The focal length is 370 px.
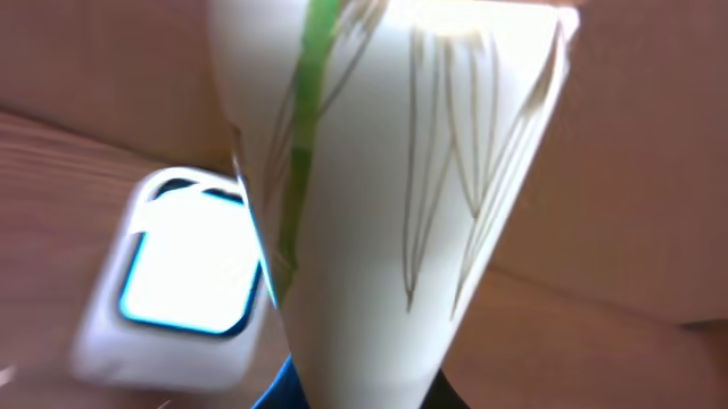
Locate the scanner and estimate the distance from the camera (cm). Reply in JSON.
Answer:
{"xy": [183, 278], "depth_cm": 22.2}

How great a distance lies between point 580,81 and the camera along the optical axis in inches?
9.81

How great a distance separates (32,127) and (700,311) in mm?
862

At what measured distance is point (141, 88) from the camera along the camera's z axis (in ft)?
0.893

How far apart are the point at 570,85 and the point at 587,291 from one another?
0.353 metres

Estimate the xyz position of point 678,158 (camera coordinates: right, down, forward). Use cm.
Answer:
(26.7, -3.7, 30.7)

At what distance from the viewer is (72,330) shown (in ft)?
0.792

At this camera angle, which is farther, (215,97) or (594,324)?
(594,324)

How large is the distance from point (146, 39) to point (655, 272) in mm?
609

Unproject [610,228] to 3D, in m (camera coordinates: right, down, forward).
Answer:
(0.273, 0.029, 0.400)

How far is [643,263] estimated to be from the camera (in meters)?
0.460

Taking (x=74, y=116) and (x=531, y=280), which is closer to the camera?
(x=74, y=116)

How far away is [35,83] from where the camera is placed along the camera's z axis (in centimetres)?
27.2

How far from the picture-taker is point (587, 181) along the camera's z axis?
0.337m

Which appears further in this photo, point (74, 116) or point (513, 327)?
point (513, 327)

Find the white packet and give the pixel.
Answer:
(398,205)

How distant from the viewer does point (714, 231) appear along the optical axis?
39.5cm

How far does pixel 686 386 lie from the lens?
0.501m

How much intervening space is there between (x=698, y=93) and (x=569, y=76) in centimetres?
9.4
